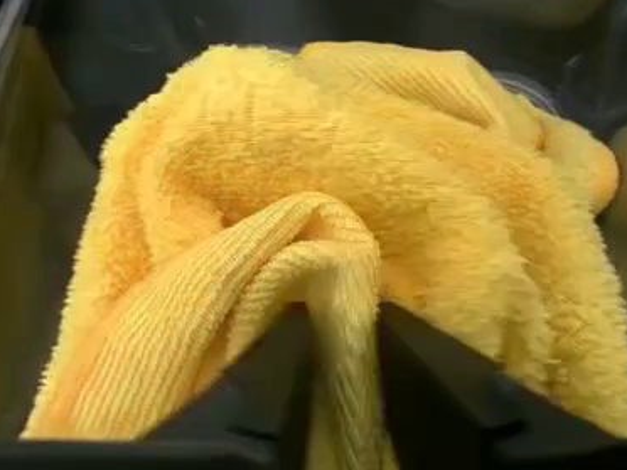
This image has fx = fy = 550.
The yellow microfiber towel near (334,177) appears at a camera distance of 11 centimetres.
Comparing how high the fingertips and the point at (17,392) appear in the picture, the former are higher.
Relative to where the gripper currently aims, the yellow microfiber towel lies 0 centimetres to the left and 3 centimetres up.
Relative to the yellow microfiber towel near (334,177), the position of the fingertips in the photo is lower.
